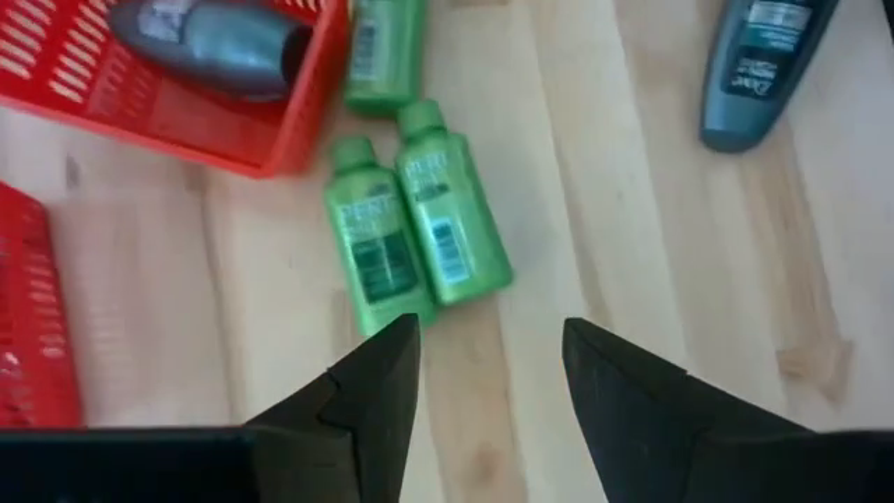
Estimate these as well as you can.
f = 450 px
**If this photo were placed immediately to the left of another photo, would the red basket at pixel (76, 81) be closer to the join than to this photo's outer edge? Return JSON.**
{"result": "no"}

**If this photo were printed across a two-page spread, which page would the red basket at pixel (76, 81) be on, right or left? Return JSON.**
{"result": "left"}

